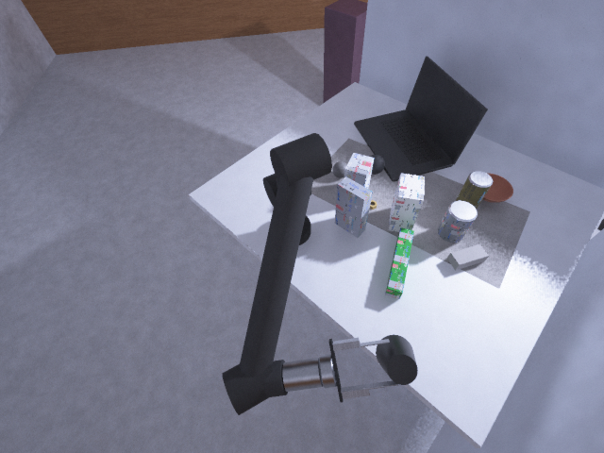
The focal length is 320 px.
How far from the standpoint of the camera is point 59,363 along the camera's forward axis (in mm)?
1503

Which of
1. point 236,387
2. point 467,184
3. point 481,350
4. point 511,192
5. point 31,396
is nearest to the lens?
point 236,387

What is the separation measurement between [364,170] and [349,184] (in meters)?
0.117

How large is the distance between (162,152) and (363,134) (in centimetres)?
171.4

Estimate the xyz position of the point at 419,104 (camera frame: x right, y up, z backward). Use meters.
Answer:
(0.449, 0.467, -1.225)

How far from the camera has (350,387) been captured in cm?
65.2

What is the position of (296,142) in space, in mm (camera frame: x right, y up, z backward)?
(-10, 165, -625)

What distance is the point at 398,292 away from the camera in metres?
0.816

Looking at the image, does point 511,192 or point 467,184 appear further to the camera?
point 511,192

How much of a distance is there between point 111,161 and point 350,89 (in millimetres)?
1839

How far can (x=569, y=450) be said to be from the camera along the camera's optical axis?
20.49 inches

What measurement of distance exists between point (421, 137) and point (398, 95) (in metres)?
0.324

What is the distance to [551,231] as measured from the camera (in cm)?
95.0

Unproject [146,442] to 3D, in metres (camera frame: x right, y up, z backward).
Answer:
(-0.632, -0.878, -1.305)

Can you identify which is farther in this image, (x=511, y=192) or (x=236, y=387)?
(x=511, y=192)

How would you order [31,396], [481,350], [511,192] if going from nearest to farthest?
[481,350], [511,192], [31,396]

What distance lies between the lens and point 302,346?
4.926ft

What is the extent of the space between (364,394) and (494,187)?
0.804 meters

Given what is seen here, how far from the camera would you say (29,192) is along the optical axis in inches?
85.98

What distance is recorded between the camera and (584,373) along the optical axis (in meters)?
0.630

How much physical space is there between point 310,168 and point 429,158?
68.9 centimetres

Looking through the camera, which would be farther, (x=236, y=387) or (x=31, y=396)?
(x=31, y=396)

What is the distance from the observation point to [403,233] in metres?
0.918
